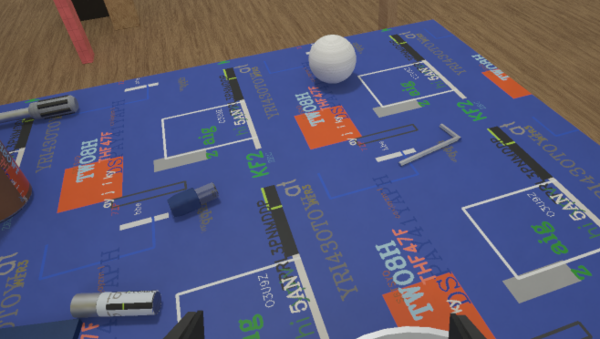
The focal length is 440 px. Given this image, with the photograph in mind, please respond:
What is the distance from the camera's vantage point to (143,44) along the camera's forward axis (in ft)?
7.961

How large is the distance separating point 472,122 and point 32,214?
0.374 meters

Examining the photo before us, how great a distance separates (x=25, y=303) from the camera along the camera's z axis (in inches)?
11.51

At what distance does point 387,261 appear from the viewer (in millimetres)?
288

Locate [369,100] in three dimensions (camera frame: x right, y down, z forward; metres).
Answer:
(0.070, -0.068, 0.430)

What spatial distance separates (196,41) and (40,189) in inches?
85.69

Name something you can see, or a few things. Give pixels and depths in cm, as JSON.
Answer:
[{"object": "screwdriver", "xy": [38, 110], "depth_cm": 44.2}, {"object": "hex key", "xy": [434, 148], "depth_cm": 36.2}, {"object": "plug", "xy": [191, 199], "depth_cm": 33.0}, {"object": "ball", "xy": [332, 58], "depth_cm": 42.4}, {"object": "battery", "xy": [116, 303], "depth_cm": 26.9}]

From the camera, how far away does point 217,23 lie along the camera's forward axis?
2.562 m

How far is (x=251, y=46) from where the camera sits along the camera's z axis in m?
2.308

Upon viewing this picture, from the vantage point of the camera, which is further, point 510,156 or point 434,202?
point 510,156

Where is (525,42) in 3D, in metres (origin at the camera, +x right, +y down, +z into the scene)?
(1.122, -0.632, 2.102)

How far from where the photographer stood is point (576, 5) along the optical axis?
7.789 ft

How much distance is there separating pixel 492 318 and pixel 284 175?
0.606 feet

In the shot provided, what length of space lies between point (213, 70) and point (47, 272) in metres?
0.274

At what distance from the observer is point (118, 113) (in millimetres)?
451

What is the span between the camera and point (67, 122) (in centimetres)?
44.6

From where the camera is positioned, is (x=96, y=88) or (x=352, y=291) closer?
(x=352, y=291)
